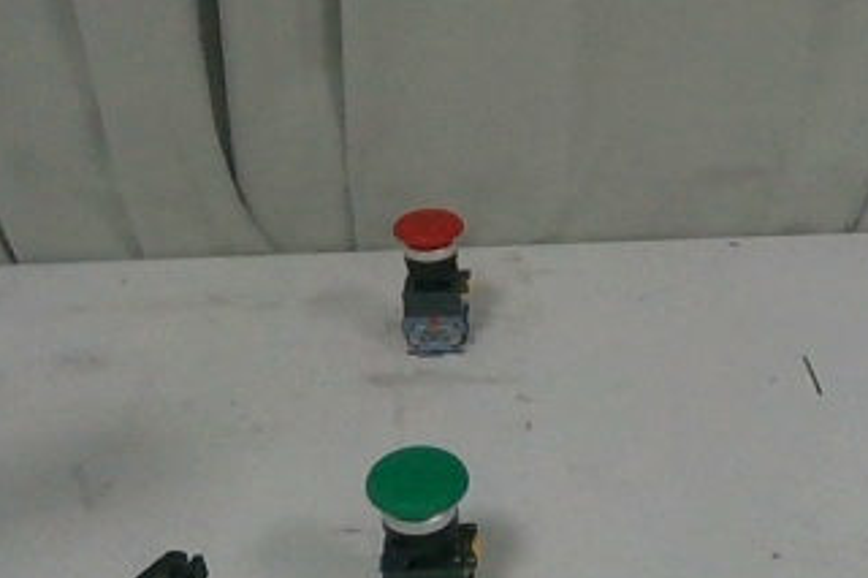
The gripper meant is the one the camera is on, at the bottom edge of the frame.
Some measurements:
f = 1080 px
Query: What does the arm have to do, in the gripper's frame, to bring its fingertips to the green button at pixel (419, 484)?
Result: 44 mm to the left, 183 mm down, 236 mm forward
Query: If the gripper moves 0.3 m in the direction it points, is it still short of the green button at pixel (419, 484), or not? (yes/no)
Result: No
